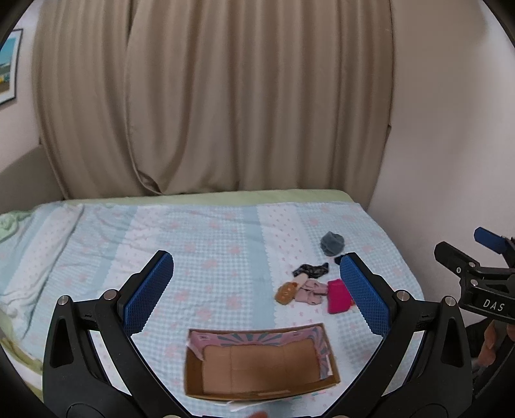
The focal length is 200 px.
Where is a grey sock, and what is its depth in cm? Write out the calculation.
Location: (331, 243)
Endpoints: (327, 256), (336, 233)
Size in pixels = √((336 - 327)² + (256 - 233)²) = 25 px
True size ≈ 8.3 cm
Distance = focal length × true size / size in pixels = 200 × 8.3 / 25 = 66.4 cm
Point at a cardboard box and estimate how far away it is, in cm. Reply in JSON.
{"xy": [285, 365], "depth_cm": 33.2}
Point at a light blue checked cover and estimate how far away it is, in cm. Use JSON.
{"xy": [233, 256], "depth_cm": 63.1}
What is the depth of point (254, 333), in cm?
35.7
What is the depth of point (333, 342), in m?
0.374
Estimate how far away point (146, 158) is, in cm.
84.3
